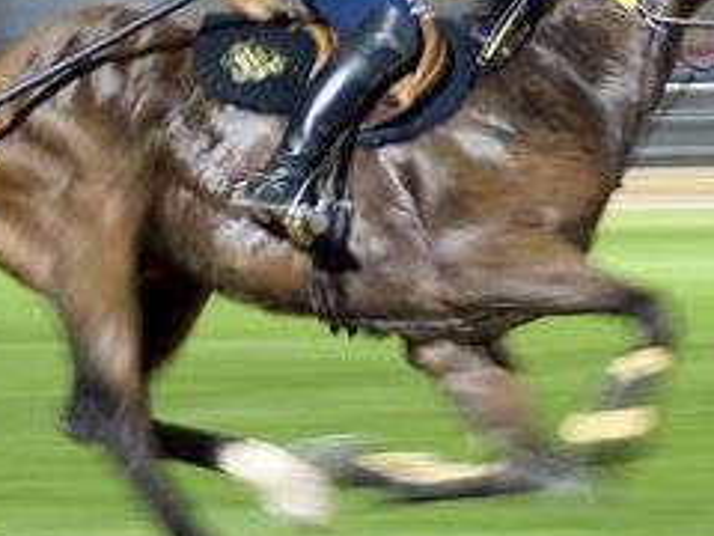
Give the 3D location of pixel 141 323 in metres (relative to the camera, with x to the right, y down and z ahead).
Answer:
(-0.67, 0.17, 20.55)

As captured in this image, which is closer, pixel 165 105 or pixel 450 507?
pixel 165 105

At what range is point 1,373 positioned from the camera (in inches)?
1322

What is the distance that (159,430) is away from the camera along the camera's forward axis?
20.0m

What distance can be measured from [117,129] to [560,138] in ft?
4.86

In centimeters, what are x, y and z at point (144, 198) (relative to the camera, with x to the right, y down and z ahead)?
(-65, -21, 2016)

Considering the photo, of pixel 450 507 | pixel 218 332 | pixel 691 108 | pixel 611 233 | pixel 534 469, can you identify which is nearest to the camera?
pixel 534 469

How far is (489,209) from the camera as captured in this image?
64.0ft

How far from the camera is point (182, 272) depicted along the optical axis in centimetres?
2051

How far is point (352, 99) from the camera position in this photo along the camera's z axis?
1946 cm

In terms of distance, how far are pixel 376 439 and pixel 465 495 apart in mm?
9291

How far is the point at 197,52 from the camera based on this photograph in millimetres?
20372

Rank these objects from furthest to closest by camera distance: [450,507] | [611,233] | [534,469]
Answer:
[611,233] > [450,507] > [534,469]

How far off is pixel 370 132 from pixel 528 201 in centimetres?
55

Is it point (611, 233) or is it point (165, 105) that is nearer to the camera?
point (165, 105)

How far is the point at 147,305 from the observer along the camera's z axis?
2100cm

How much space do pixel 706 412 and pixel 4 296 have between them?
1288 centimetres

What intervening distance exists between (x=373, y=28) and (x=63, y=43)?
146cm

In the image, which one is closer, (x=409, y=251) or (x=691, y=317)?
(x=409, y=251)

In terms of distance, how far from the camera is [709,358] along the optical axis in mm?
34093

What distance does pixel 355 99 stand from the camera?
19495mm

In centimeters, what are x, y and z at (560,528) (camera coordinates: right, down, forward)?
(70, 90, 2295)

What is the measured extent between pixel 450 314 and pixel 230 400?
11642mm
